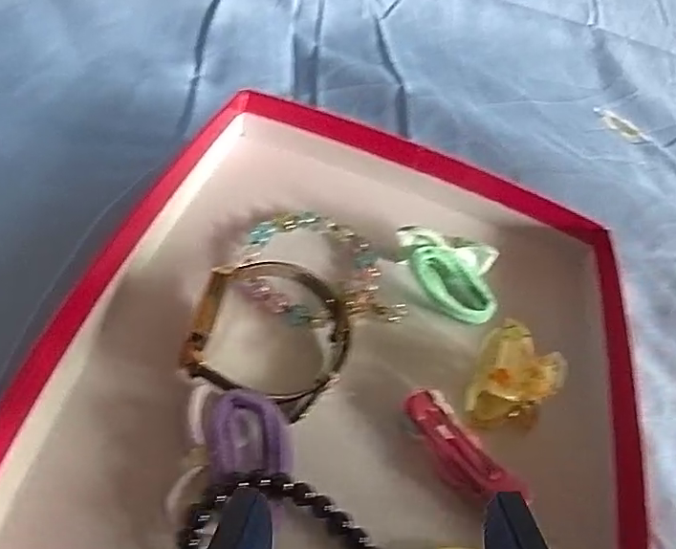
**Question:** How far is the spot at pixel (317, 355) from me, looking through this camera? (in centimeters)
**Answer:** About 22.4 cm

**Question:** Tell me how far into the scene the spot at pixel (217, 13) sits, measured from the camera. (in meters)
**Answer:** About 0.395 m

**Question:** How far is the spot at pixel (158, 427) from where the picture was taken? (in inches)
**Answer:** About 7.3 in

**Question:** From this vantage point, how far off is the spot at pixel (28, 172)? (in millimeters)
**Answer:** About 278 mm

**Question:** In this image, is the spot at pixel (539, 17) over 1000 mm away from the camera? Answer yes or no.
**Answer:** No

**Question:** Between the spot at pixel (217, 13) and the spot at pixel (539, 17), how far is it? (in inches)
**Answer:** About 10.7 in

